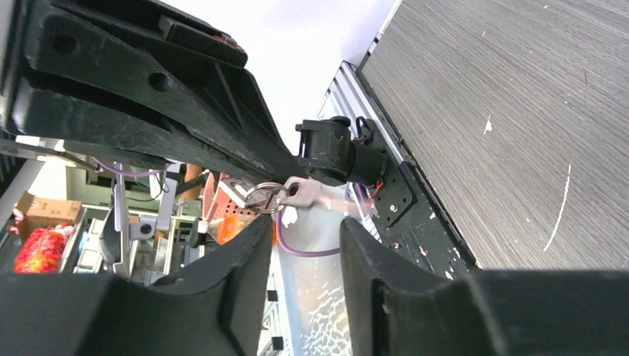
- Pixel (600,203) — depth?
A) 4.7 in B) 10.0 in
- B) 10.0 in
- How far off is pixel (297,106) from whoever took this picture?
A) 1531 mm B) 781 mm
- B) 781 mm
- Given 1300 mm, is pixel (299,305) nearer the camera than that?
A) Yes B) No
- A) Yes
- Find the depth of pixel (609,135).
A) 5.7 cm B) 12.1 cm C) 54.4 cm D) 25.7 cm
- D) 25.7 cm
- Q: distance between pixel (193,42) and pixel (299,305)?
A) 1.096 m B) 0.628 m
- B) 0.628 m
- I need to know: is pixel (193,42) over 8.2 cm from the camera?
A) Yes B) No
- A) Yes
